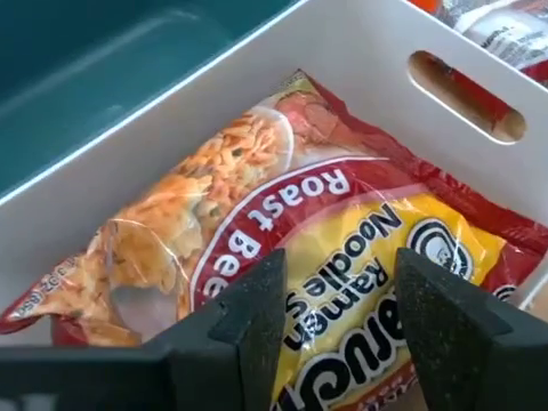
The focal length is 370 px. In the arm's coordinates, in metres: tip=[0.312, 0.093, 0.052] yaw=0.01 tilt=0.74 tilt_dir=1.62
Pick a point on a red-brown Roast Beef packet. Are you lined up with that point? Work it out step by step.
Red-brown Roast Beef packet: pixel (282, 228)
Where the gripper would land if it went straight down: (340, 271)
Offset right in the picture ≈ -0.018 m
Offset up in the picture ≈ 0.013 m
Picture right, in the arm's axes = (cos(yaw), sin(yaw)) = (cos(0.01), sin(0.01)) = (1.000, 0.010)
Picture up, in the arm's axes = (-sin(yaw), cos(yaw)) = (-0.010, 1.000)
Move = offset right · picture right + offset up · picture up = -0.018 · (1.000, 0.010) + 0.013 · (-0.010, 1.000) = (-0.018, 0.013) m
Goal = tip + move = (0.312, 0.093) + (-0.018, 0.013) = (0.294, 0.106) m
Length of the move = √((-0.018)² + 0.013²) = 0.022 m
Lined up (within 0.02 m)? 0.022 ≥ 0.02, so no
